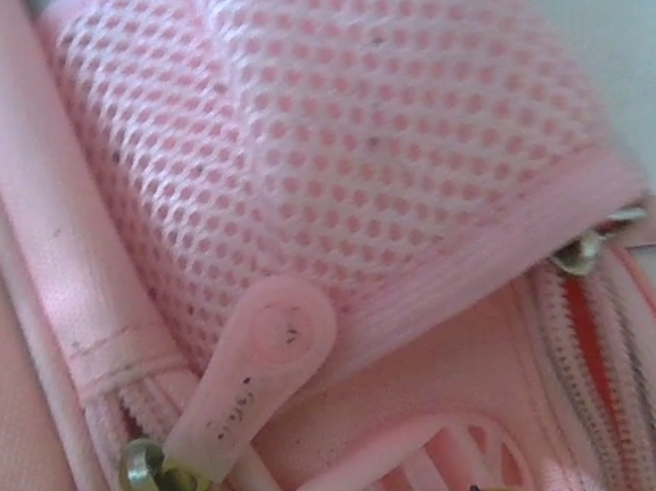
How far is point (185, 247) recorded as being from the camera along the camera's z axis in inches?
3.74

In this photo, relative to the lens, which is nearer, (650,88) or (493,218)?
(493,218)

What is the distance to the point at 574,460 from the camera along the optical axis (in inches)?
3.87

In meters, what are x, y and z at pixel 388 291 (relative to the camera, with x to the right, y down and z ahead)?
(0.009, 0.007, 0.088)

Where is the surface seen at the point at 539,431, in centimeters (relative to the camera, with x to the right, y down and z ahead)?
(3.4, 3.0, 9.9)

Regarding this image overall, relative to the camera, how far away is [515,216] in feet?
0.28

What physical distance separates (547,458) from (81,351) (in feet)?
0.24

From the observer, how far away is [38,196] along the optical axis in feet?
0.32

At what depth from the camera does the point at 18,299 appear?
0.320ft

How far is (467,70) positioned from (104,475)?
78 mm

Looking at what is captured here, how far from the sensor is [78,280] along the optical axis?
0.311ft

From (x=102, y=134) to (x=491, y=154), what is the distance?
60mm

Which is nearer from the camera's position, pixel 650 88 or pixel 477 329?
pixel 477 329

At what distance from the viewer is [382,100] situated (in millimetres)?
90

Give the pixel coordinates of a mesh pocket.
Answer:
(358, 116)

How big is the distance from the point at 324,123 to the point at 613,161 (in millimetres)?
40

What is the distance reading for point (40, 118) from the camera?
101 millimetres
